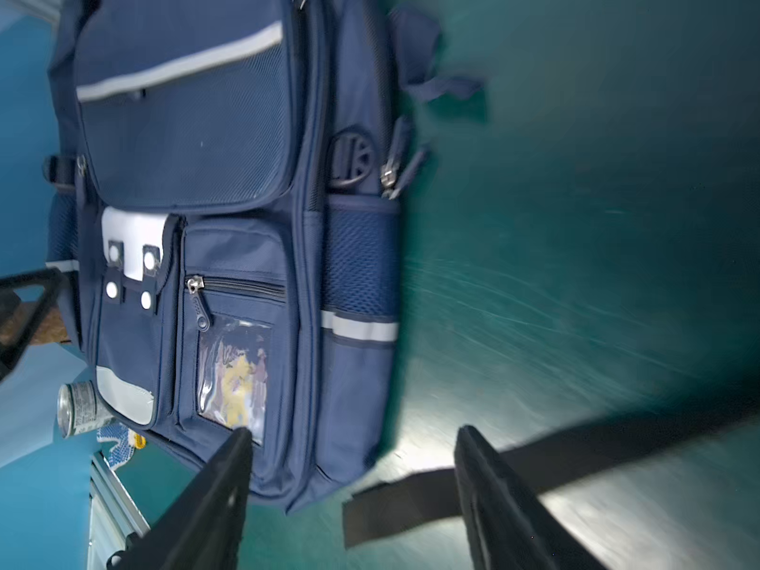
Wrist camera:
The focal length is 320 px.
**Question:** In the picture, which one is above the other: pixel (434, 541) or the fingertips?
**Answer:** The fingertips

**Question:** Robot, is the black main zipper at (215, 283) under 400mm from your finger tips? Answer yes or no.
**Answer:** Yes

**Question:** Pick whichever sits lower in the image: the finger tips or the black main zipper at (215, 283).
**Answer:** The finger tips

